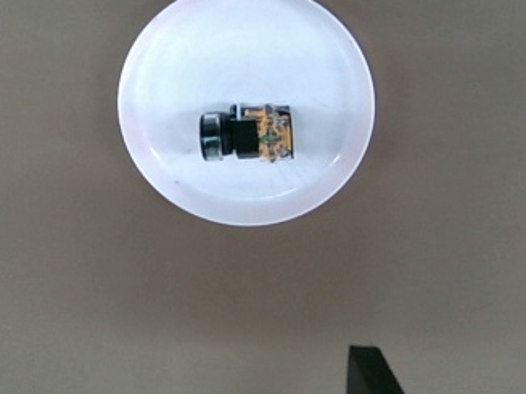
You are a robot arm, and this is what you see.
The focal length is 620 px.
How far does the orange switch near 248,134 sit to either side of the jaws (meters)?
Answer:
Right by 0.040 m.
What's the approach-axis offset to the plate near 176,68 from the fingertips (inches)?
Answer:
Roughly 12.1 in.
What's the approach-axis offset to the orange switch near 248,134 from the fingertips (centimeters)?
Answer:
Roughly 28.5 cm.
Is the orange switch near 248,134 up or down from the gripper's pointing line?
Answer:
Up.
